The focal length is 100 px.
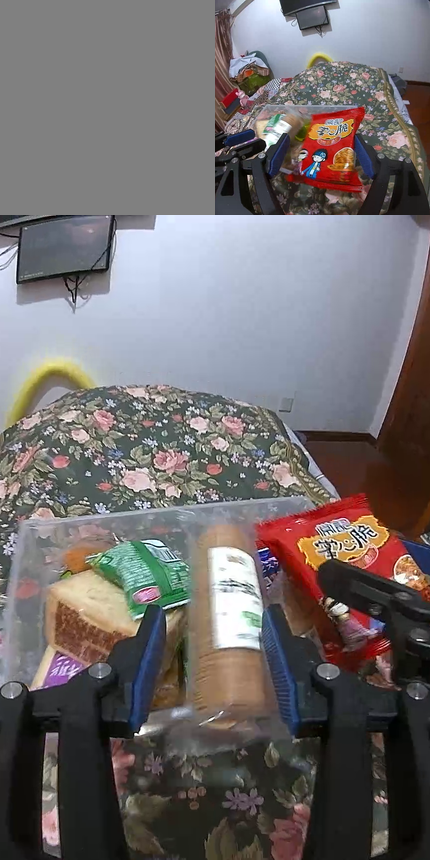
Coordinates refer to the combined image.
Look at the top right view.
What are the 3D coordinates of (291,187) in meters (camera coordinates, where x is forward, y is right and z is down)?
(0.160, -0.065, 0.171)

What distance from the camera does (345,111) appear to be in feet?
0.479

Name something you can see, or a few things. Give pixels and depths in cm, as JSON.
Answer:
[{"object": "red noodle-snack packet", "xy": [333, 142], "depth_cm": 11.6}, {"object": "box", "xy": [277, 107], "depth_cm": 26.2}]

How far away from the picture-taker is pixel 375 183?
0.045 meters

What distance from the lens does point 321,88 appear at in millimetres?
514

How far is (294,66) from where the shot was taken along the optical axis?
58.88 inches

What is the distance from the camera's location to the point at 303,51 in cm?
131.7

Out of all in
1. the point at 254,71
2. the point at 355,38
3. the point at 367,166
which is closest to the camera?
the point at 367,166

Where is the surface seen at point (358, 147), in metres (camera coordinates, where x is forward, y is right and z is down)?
(0.094, 0.037, 0.041)

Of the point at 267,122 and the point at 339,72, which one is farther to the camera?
the point at 339,72

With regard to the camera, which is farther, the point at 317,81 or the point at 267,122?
the point at 317,81

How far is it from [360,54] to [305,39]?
2.611 ft

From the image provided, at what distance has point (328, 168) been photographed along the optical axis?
0.312 ft

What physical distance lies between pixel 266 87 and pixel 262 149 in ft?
3.558

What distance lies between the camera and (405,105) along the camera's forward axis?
0.981 m

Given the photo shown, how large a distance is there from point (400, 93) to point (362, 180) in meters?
1.378

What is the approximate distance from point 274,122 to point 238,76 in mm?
1565

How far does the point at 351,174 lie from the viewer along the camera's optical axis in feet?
0.281
